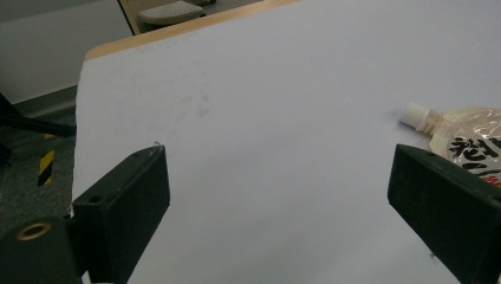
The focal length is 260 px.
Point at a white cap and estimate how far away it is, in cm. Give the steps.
Location: (420, 116)
Opposite edges: (416, 129), (427, 106)
Apparent size = √((427 - 416)² + (129 - 106)²) = 25 px
Real size ≈ 2.0 cm
Depth = focal length × real size / apparent size = 260 × 2.0 / 25 = 20.8 cm
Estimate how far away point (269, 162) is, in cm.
20.5
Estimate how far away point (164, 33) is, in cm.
40.8
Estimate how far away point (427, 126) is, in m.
0.202
